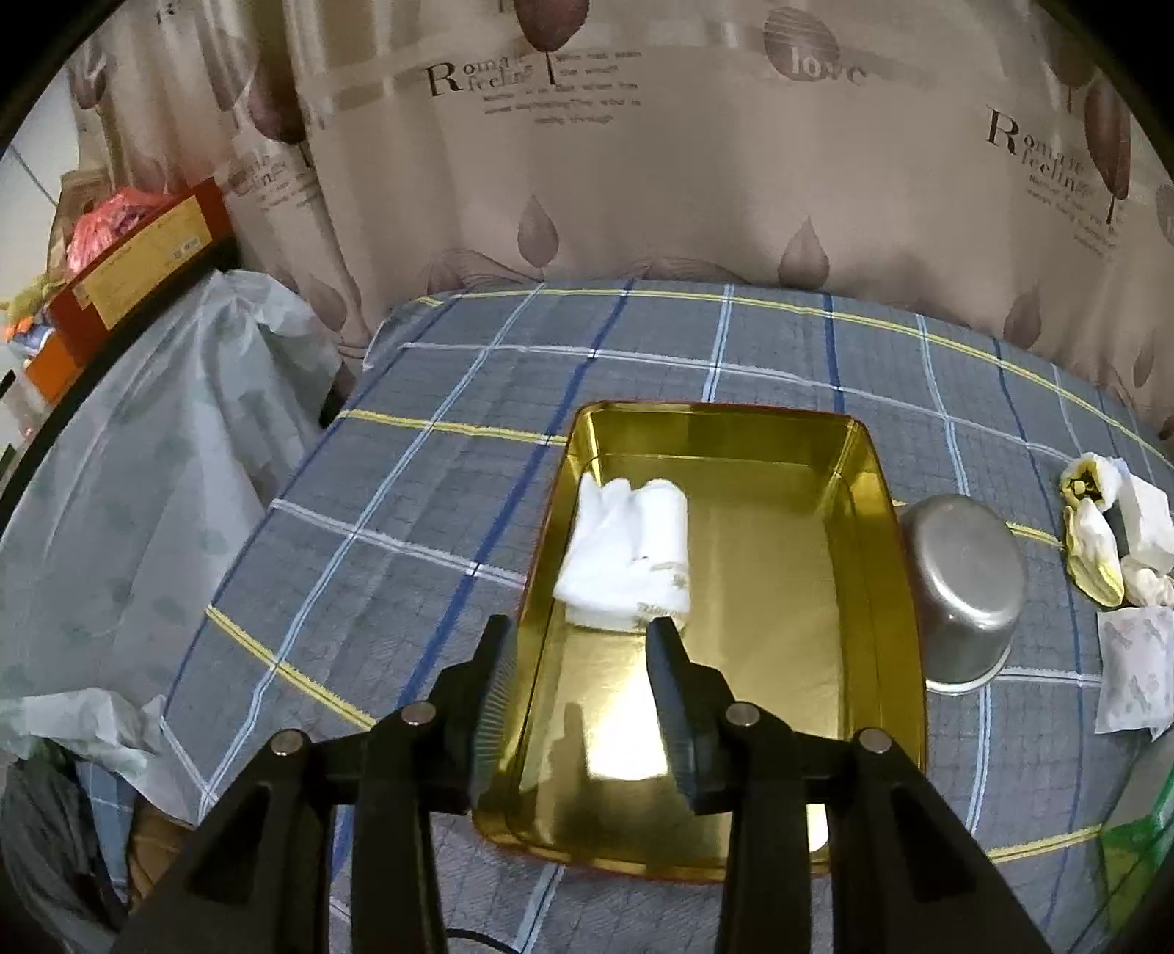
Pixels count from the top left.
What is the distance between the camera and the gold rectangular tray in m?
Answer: 0.193 metres.
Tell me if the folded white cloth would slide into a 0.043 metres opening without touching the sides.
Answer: No.
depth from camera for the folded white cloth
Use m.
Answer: 0.212 metres.
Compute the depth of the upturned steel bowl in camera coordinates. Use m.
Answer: 0.160 metres.
